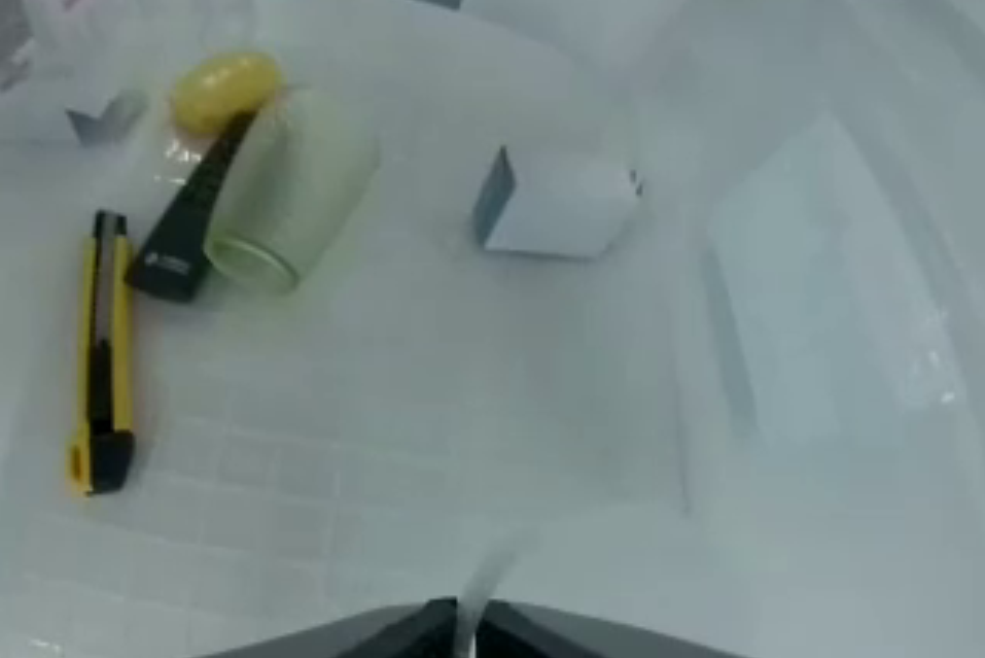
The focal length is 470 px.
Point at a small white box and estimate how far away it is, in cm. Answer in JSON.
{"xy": [554, 199], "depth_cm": 28.6}
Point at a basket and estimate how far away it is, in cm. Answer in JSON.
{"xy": [365, 477], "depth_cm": 24.2}
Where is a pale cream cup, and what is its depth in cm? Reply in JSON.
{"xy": [291, 186], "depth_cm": 23.1}
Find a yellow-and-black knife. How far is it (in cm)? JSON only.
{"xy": [103, 356], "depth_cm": 20.5}
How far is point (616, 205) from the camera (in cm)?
30.3
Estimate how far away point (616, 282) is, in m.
0.35
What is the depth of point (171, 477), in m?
0.21
